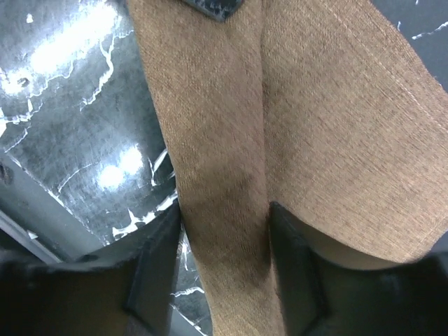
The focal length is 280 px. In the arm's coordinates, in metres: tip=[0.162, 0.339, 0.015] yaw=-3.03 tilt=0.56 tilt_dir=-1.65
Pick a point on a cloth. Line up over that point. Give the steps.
Cloth: at (301, 104)
Spot straight below the gripper: (223, 206)
Gap right in the image ≈ 0.041 m
Gap up in the image ≈ 0.054 m
Image right, in the arm's axes = (cos(yaw), sin(yaw)) = (cos(-3.03), sin(-3.03)) = (-0.994, -0.111)
Image up, in the arm's axes = (-sin(yaw), cos(yaw)) = (0.111, -0.994)
Move = gap right · image right + gap up · image up = 0.041 · (-0.994, -0.111) + 0.054 · (0.111, -0.994) = (-0.035, -0.058) m
Target = tip + move = (0.162, 0.339) + (-0.035, -0.058) = (0.127, 0.281) m
Distance to move = √((-0.035)² + (-0.058)²) = 0.068 m
Lined up before the move (within 0.02 m)? 0.068 ≥ 0.02, so no
